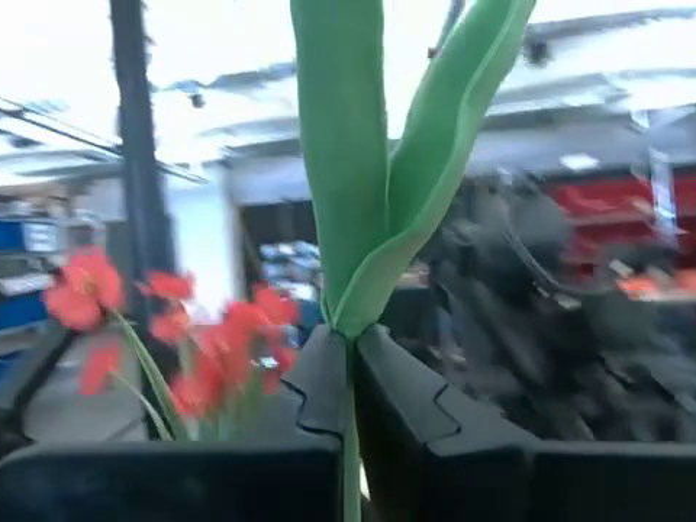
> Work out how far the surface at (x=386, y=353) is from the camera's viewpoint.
8.9 centimeters
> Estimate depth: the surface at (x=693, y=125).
394.8 centimeters
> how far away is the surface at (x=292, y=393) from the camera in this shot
7.0 centimeters
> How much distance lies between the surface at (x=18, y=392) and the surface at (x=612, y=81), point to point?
460.6 centimeters
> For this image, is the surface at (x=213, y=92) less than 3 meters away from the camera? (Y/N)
N
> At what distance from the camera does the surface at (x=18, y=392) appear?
58.1 centimeters
